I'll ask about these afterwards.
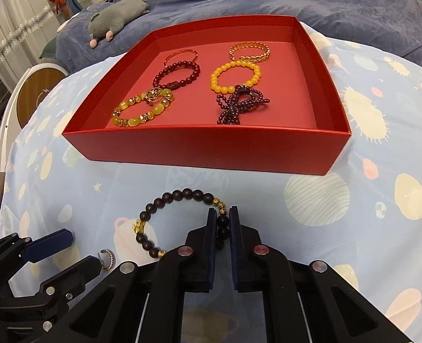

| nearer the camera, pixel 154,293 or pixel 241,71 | pixel 154,293 |
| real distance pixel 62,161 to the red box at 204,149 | 22 cm |
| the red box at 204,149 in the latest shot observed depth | 12 cm |
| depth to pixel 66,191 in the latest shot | 17 cm |
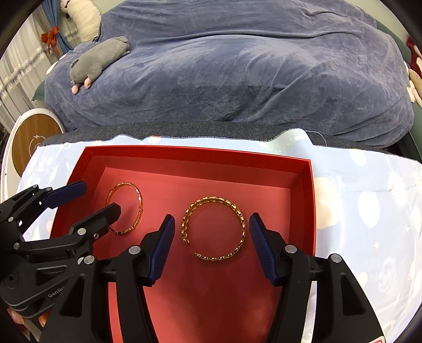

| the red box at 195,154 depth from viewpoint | 14 cm |
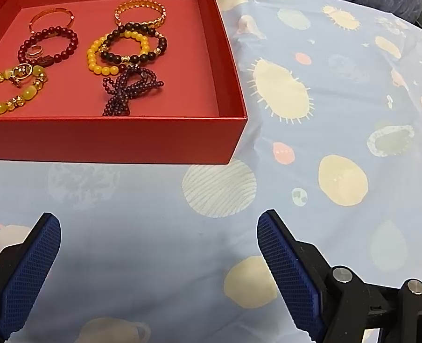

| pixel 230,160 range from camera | 20 cm |
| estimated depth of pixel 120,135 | 16 cm |
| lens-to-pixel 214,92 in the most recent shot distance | 23 cm |
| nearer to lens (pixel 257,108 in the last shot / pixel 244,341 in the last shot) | pixel 244,341 in the last shot |
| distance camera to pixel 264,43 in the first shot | 23 cm |
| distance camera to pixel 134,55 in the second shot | 66 cm |
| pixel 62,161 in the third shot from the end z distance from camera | 20 cm |
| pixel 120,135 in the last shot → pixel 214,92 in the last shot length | 10 cm |
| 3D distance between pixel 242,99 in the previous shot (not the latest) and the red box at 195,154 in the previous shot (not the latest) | 52 cm |
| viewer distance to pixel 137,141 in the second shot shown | 22 cm |
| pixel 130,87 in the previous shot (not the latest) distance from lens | 56 cm |
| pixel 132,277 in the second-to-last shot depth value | 5 cm |
